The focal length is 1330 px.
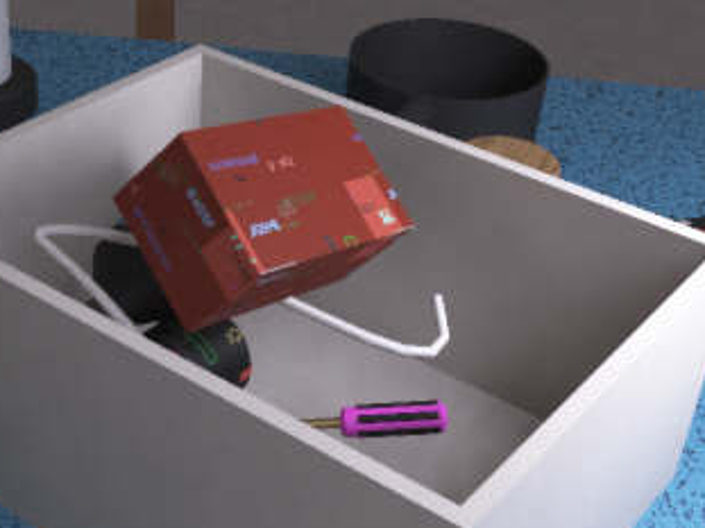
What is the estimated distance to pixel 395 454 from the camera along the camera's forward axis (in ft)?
2.77

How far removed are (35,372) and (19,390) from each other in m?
0.02

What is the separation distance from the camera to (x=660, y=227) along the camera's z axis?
2.556ft

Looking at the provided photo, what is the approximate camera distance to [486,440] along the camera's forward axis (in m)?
0.86

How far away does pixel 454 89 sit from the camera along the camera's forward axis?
4.091 ft

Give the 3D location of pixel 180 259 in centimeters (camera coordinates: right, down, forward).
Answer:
(-9.2, -0.2, 70.5)

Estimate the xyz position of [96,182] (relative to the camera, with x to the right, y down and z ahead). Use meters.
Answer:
(-0.172, -0.055, 0.885)

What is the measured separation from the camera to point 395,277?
911 millimetres

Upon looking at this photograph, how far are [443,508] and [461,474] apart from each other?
0.28m

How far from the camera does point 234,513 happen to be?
639mm

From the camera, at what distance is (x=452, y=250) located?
87.3 cm

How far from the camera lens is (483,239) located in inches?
33.66
